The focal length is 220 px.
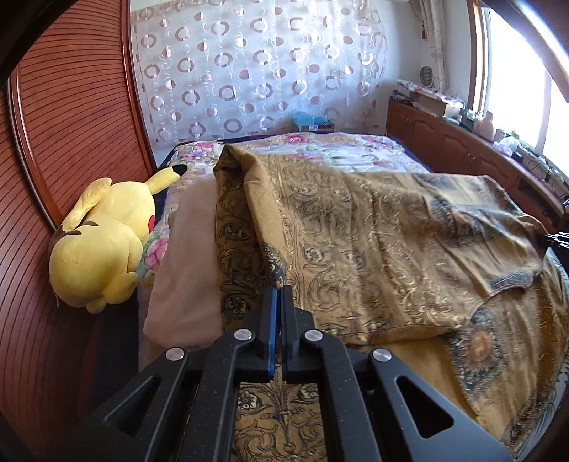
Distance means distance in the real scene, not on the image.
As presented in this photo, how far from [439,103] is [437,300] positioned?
1.853m

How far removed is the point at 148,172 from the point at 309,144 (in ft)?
2.879

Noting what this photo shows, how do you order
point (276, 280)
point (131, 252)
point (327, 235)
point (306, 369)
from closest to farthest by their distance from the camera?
point (306, 369) → point (276, 280) → point (327, 235) → point (131, 252)

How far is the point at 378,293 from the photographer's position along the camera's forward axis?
0.528ft

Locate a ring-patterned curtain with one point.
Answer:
(249, 71)

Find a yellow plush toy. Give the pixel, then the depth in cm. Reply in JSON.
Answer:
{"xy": [103, 245], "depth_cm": 33.1}

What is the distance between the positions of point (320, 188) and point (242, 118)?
5.860 feet

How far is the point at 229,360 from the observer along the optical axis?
64 mm

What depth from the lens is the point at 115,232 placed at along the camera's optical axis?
370 mm

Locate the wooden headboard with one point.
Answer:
(71,117)

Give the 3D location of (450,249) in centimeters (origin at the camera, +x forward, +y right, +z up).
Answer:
(19.5, 19.5, -1.1)

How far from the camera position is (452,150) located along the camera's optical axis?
3.756 feet

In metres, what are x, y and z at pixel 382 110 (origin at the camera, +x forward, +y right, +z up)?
(1.731, 1.021, 1.284)

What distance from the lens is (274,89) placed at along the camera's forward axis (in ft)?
5.069

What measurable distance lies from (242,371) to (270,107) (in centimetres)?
197.8

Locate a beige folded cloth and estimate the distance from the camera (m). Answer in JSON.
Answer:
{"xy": [189, 270], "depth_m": 0.169}

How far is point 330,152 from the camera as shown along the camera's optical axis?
1065 mm

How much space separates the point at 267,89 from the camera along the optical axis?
60.32 inches

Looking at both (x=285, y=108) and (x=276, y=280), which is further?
(x=285, y=108)

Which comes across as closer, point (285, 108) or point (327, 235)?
point (327, 235)

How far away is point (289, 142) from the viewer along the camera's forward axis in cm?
116.7
